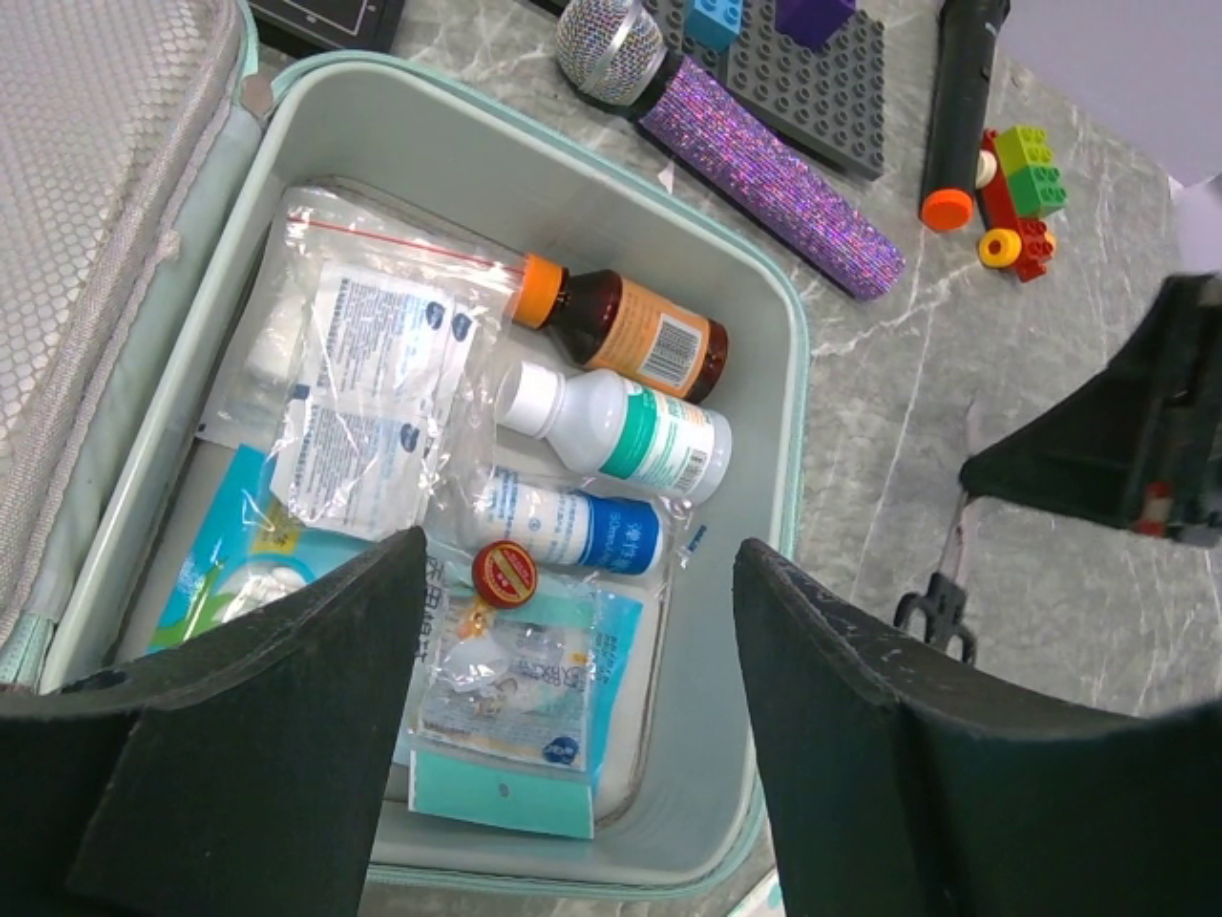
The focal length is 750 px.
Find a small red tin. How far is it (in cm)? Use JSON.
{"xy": [505, 570], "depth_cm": 28.0}
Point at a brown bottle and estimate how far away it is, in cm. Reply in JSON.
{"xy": [631, 329], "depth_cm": 32.2}
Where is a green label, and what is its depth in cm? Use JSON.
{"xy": [631, 430], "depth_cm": 31.0}
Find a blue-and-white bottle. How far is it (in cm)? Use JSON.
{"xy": [573, 522], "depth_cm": 30.1}
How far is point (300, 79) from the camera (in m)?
0.242
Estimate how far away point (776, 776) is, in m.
0.112
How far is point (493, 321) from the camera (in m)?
0.303
